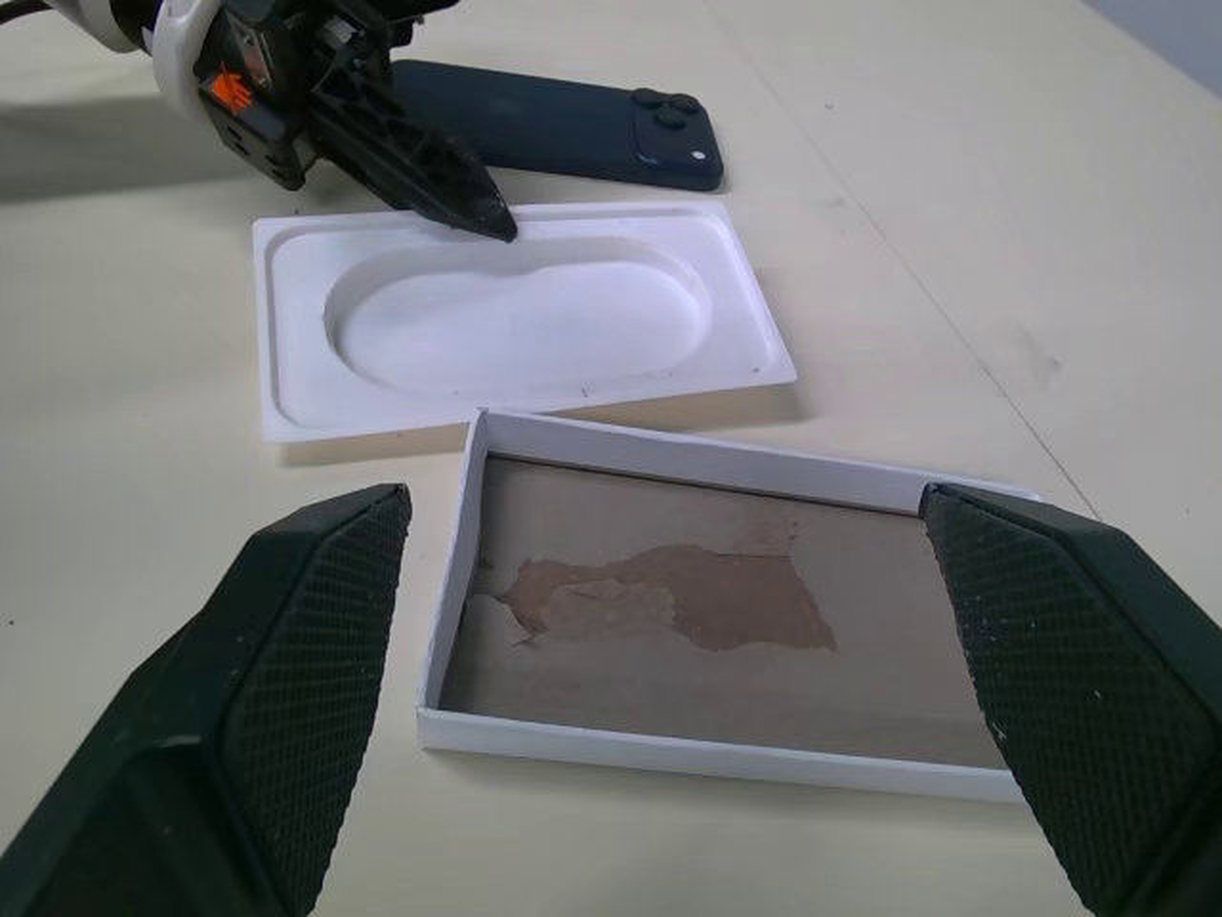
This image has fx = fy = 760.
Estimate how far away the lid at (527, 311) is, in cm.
27.5
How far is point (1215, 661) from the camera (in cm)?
6.0
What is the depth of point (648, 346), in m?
0.28
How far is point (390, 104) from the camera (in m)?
0.27
